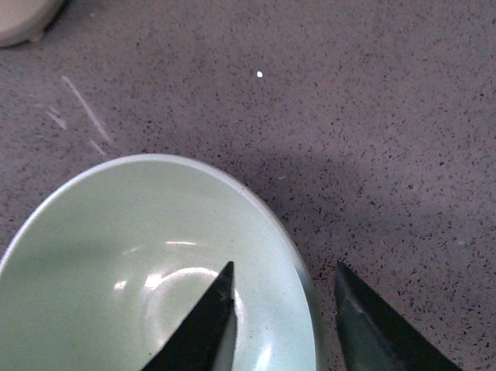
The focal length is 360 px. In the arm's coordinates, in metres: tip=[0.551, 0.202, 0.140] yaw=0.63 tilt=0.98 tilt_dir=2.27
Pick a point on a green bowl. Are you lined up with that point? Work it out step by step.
Green bowl: pixel (111, 262)
Spot straight below the gripper: (279, 304)
Offset right in the image ~ -0.075 m
Offset up in the image ~ 0.016 m
Image right, in the arm's axes = (cos(yaw), sin(yaw)) = (cos(0.63), sin(0.63)) = (0.808, 0.589)
Image up, in the arm's axes = (-sin(yaw), cos(yaw)) = (-0.589, 0.808)
Move = offset right * image right + offset up * image up = -0.075 * (0.808, 0.589) + 0.016 * (-0.589, 0.808) = (-0.070, -0.031) m
New position = tip + move = (0.551, 0.202) + (-0.070, -0.031) = (0.481, 0.171) m
Distance to move = sqrt((-0.070)**2 + (-0.031)**2) = 0.077 m
Lined up (within 0.02 m)? 0.077 >= 0.02, so no
